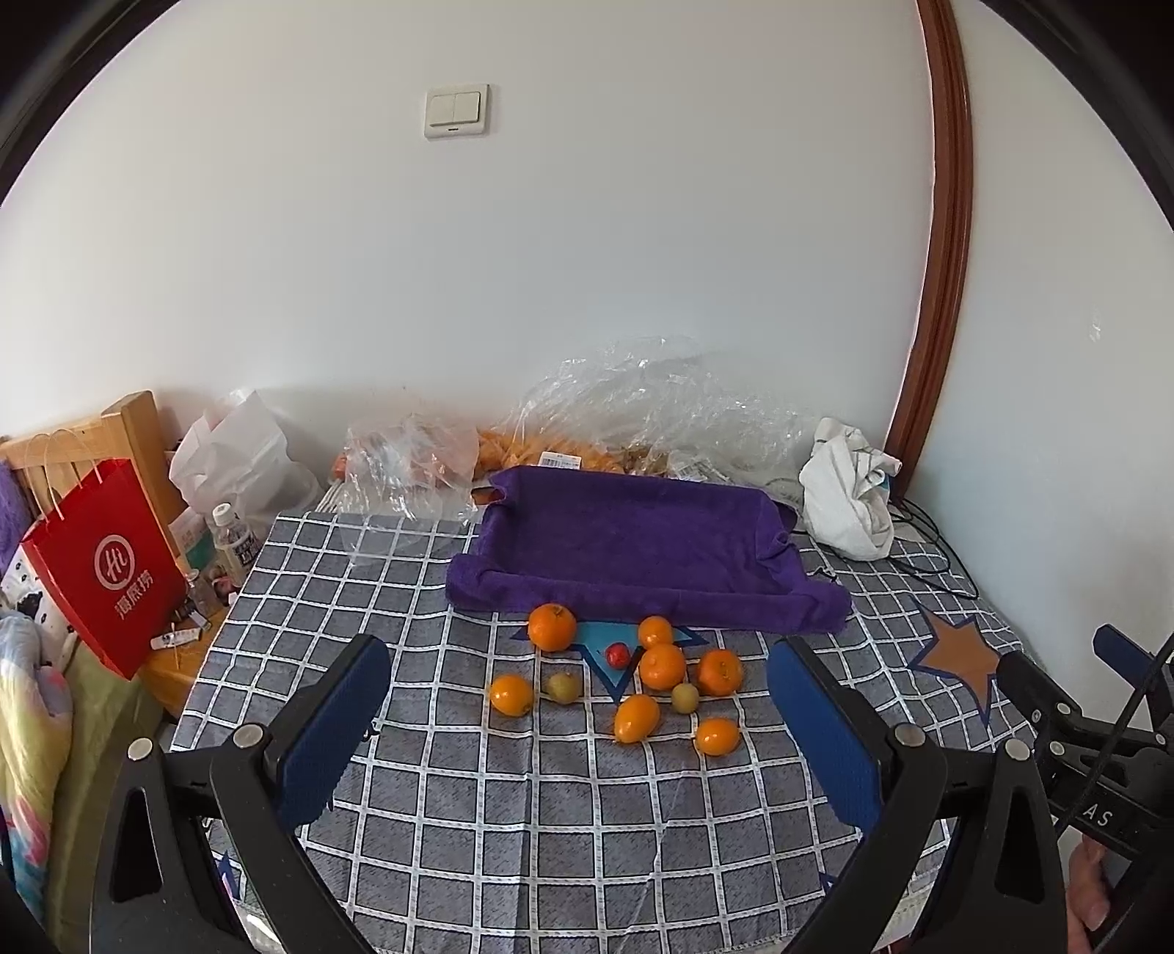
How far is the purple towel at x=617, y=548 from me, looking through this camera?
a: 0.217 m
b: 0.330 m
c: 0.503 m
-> c
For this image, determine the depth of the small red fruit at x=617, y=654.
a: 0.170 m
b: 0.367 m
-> b
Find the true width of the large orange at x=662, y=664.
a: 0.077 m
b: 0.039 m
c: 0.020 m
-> b
